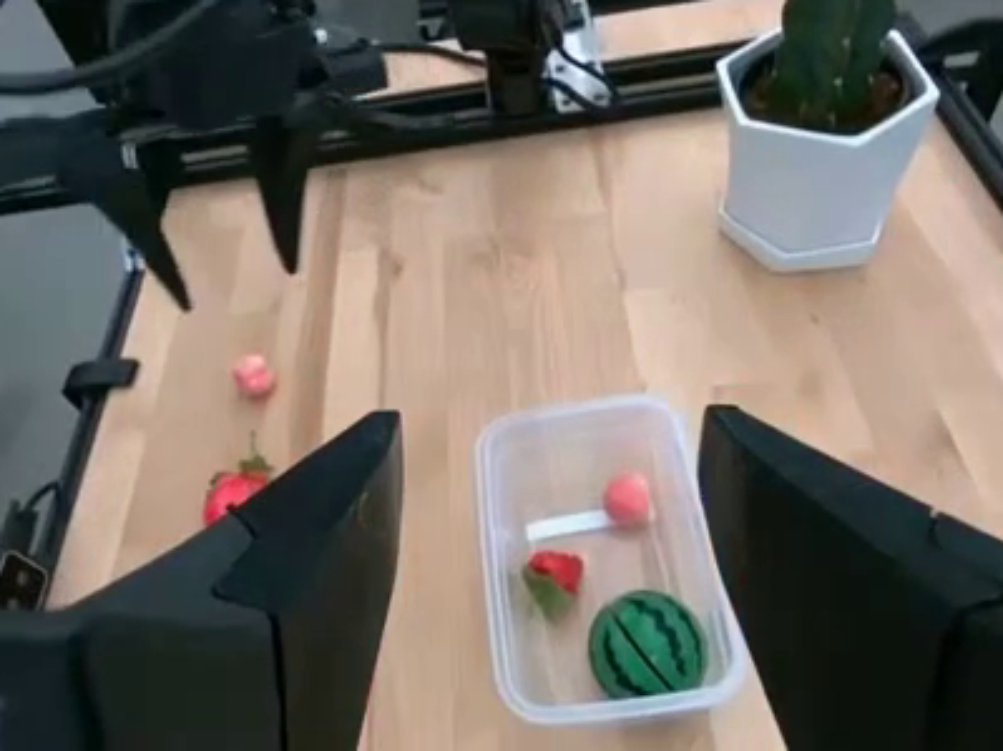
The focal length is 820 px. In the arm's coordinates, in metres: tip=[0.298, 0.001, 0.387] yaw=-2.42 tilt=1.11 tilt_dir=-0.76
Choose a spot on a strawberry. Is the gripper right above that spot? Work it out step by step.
Strawberry: at (549, 578)
Going straight down, the gripper lands: below the image
Gap right in the image: about -0.030 m
Gap up in the image: about 0.141 m
Image right, in the arm's axes = (cos(yaw), sin(yaw)) = (cos(-2.42), sin(-2.42)) = (-0.751, -0.661)
Image up, in the arm's axes = (-sin(yaw), cos(yaw)) = (0.661, -0.751)
Move = gap right * image right + gap up * image up = -0.030 * (-0.751, -0.661) + 0.141 * (0.661, -0.751) = (0.116, -0.086) m
Goal = tip + move = (0.298, 0.001) + (0.116, -0.086) = (0.414, -0.085) m
Length of the move = sqrt(0.116^2 + (-0.086)^2) = 0.144 m
Lined up (within 0.02 m)? 0.144 >= 0.02, so no
